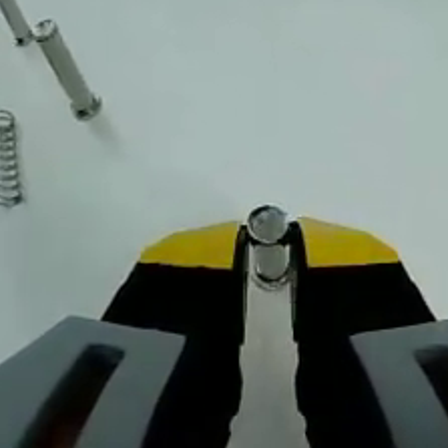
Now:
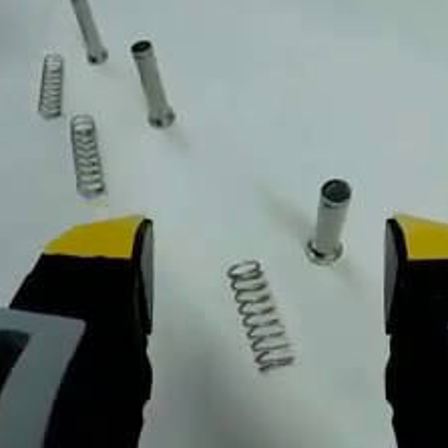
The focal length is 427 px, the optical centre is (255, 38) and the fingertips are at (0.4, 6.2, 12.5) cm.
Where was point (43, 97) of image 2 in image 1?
out of view
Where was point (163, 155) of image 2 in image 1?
[89, 151]
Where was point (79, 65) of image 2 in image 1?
[5, 50]
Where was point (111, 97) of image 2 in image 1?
[35, 86]
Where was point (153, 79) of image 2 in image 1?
[69, 67]
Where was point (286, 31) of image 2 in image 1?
out of view
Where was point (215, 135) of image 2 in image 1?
[147, 124]
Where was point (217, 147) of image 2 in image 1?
[149, 139]
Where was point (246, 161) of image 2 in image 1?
[181, 155]
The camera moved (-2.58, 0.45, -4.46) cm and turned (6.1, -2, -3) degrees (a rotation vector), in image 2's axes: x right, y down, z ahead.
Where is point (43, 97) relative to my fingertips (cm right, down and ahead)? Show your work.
In image 1: out of view, so can't triangulate
Estimated depth ≈ 25.8 cm
Right of the camera ≈ -14.1 cm
Down from the camera ≈ 3.9 cm
Offset = (right, down, depth) − fingertips = (-14.1, 3.9, 25.8) − (0.4, 6.2, 12.5) = (-14.5, -2.3, 13.3) cm
Would the fingertips close on that exact spot? no
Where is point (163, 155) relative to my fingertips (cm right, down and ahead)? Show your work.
In image 1: (89, 151)
Lens distortion: too large to triangulate
Estimated depth ≈ 23.0 cm
Right of the camera ≈ -5.1 cm
Down from the camera ≈ 6.6 cm
Offset = (right, down, depth) − fingertips = (-5.1, 6.6, 23.0) − (0.4, 6.2, 12.5) = (-5.5, 0.4, 10.5) cm
Would the fingertips close on that exact spot? no
